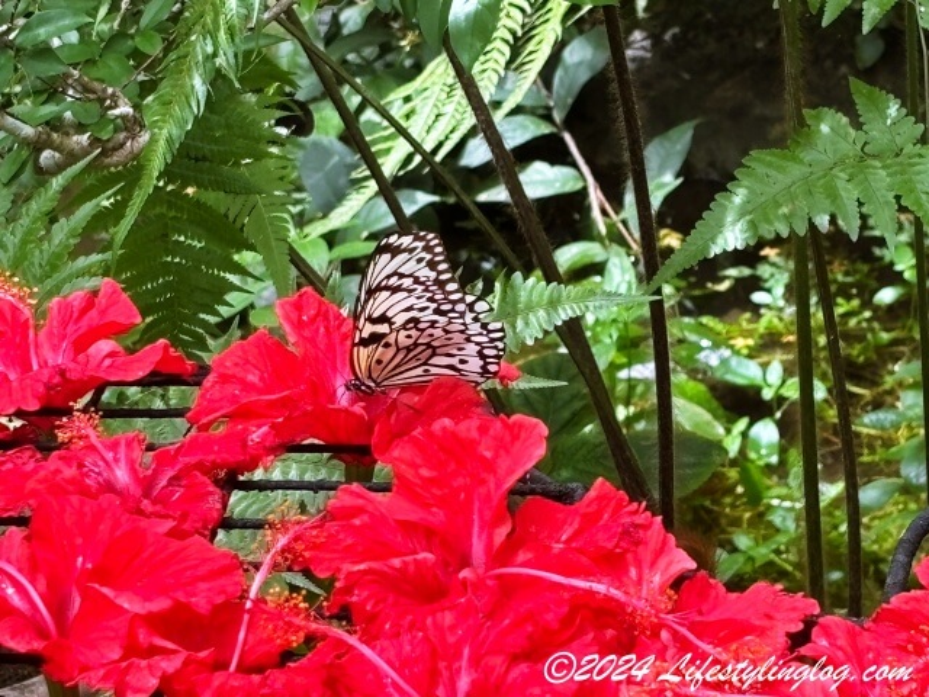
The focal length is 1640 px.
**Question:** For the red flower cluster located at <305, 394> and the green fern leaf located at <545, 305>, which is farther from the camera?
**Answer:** green fern leaf

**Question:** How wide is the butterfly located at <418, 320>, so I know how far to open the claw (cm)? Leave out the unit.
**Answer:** 7.2

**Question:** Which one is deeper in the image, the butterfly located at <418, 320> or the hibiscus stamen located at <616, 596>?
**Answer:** butterfly

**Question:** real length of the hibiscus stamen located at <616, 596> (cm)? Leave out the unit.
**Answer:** 8.3

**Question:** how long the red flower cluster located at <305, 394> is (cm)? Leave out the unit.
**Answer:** 12.8

